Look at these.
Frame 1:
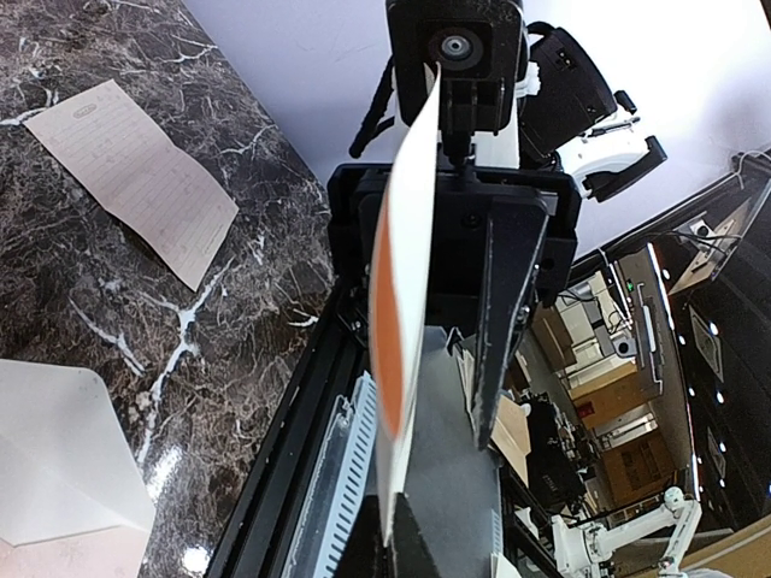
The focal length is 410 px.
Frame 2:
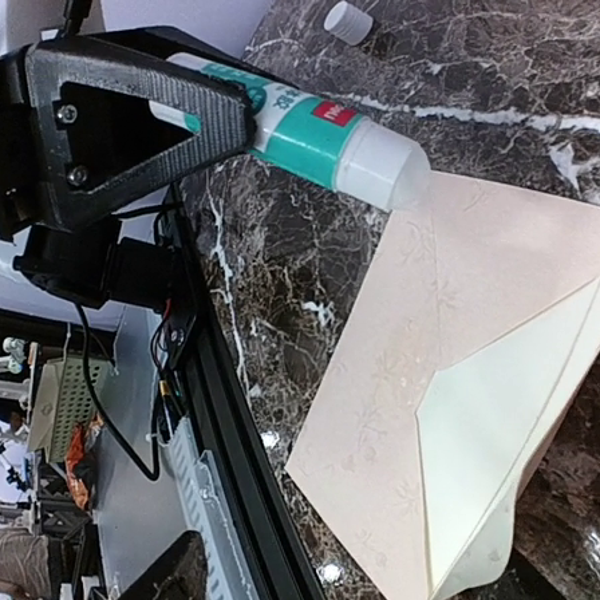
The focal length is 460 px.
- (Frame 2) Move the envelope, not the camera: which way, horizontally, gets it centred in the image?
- Left
